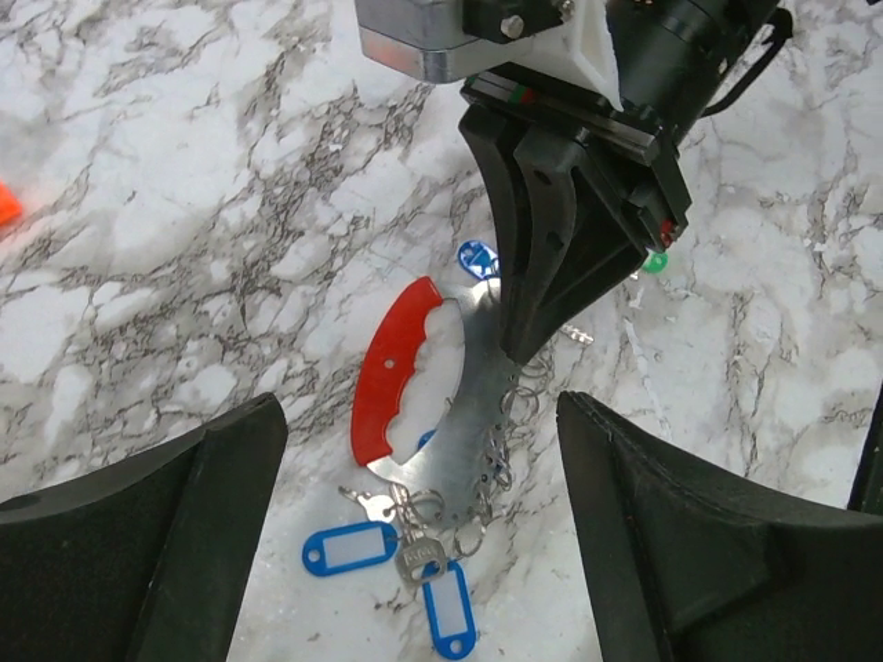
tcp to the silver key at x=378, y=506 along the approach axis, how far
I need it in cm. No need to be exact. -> 3 cm
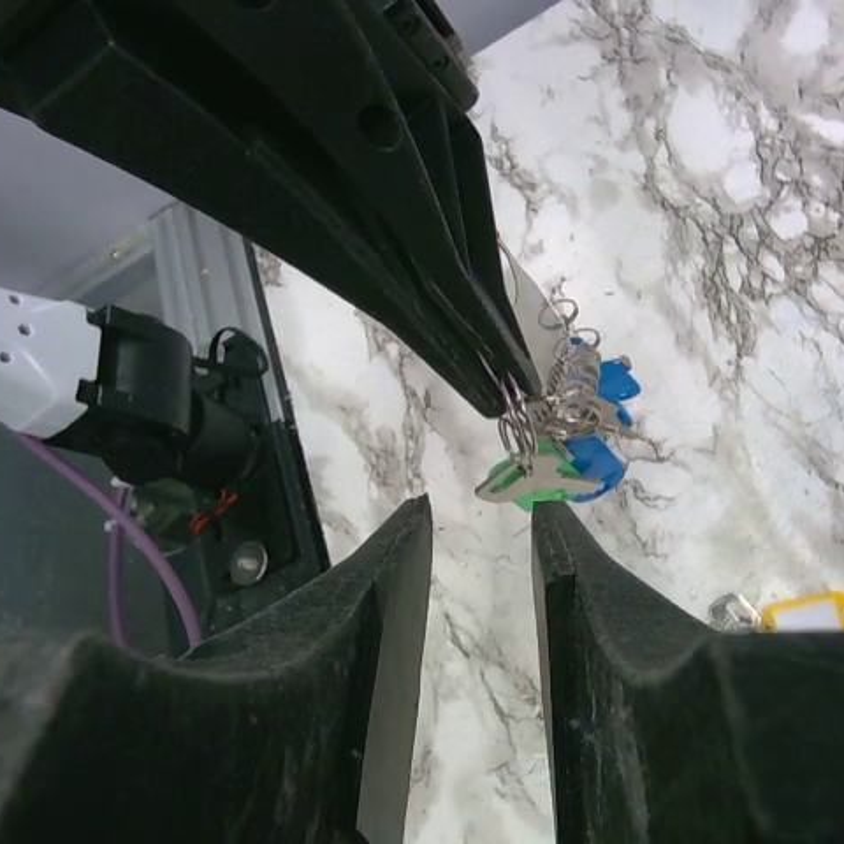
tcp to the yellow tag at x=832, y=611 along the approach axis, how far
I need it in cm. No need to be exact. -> 6 cm
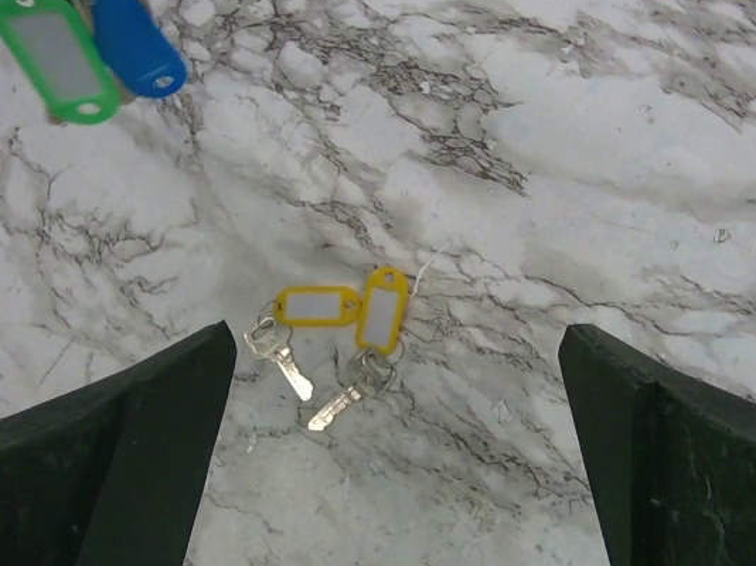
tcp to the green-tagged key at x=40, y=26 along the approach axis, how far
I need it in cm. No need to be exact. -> 8 cm
